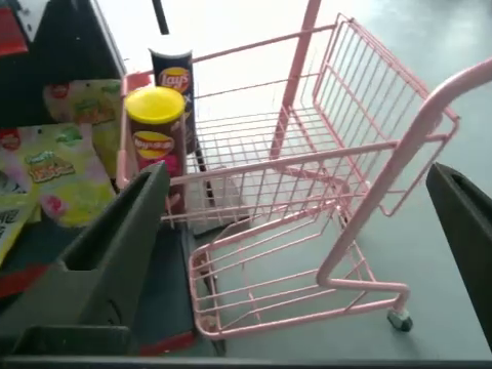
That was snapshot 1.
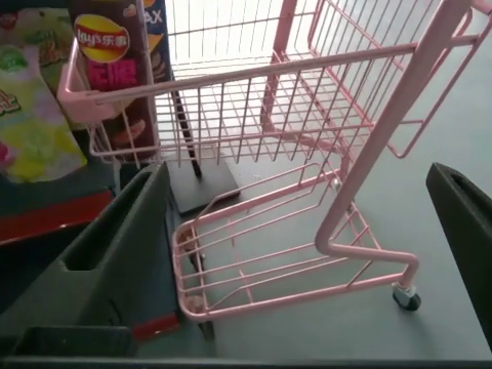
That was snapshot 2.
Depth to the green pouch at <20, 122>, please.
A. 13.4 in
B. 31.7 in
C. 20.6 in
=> C
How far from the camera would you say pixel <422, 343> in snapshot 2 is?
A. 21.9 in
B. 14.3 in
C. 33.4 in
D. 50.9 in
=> C
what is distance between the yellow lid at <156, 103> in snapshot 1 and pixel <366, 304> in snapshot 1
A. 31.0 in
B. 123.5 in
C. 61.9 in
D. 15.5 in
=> A
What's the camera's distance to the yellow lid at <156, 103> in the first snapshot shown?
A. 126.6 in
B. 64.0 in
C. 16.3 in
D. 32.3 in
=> C
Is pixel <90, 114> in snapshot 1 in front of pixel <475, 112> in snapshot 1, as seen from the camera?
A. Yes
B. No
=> A
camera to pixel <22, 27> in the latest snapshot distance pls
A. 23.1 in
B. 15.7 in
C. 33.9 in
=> A
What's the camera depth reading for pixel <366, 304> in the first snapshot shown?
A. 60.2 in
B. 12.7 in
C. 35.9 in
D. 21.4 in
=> C
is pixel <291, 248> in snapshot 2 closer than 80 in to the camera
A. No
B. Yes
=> B
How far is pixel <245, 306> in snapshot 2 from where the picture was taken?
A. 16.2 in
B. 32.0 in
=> B
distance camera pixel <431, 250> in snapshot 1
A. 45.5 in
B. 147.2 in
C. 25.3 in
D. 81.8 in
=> A
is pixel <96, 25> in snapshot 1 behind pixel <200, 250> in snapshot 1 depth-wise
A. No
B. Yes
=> A
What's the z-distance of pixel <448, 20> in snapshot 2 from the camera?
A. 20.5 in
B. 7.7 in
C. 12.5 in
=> C
